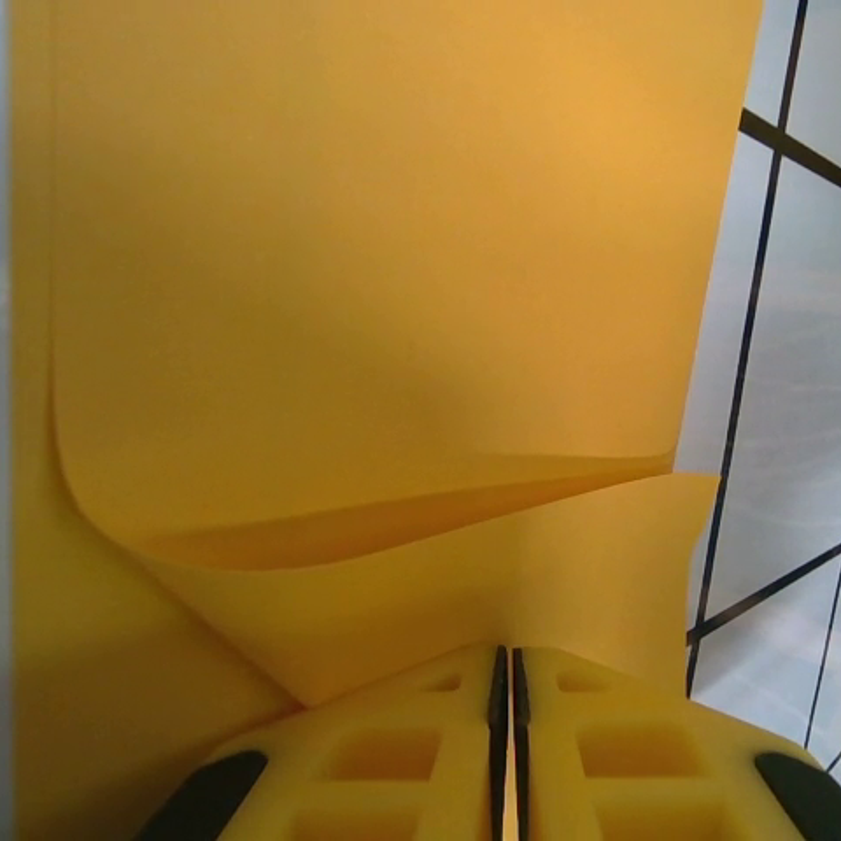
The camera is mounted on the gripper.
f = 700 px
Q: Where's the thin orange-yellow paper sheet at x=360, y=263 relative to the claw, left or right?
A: left
